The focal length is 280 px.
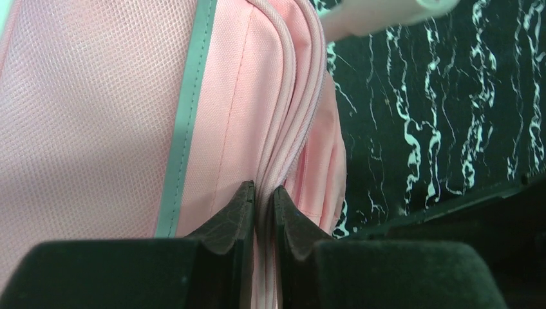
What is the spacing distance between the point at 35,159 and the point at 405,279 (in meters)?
0.170

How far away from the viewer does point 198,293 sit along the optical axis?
0.035m

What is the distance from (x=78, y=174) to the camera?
0.471ft

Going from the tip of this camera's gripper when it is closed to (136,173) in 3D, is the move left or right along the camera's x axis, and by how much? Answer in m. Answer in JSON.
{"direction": "left", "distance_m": 0.070}

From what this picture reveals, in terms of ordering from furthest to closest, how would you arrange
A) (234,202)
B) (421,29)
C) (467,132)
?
(467,132), (421,29), (234,202)

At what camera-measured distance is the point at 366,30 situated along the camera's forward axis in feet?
0.646

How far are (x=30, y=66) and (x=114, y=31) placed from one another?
4.4 centimetres

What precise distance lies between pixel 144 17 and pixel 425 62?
35.8 centimetres

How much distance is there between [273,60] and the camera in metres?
0.156

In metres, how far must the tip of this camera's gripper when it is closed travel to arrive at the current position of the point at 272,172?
0.016

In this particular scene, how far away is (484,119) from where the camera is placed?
16.49 inches

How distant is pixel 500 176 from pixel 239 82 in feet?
1.611

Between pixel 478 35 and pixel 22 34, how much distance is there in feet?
1.671

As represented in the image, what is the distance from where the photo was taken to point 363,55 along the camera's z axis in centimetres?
33.9

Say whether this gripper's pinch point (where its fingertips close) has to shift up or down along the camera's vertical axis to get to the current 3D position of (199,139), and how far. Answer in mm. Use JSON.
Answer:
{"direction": "up", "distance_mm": 28}

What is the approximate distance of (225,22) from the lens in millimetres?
161

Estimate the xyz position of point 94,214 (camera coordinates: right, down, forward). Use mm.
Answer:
(-92, 30, 146)

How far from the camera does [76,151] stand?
0.143 meters

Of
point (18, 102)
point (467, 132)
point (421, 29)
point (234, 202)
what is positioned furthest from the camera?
point (467, 132)

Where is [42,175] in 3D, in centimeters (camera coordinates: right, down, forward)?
(-11.4, 0.9, 13.9)

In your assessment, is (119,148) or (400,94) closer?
(119,148)

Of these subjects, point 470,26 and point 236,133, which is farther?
point 470,26

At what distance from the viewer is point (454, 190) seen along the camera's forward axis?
0.417 meters

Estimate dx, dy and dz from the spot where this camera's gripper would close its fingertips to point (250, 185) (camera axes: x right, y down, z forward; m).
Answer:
(-0.006, -0.004, -0.010)

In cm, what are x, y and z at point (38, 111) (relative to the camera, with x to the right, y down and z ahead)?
(-11.6, -2.3, 13.8)
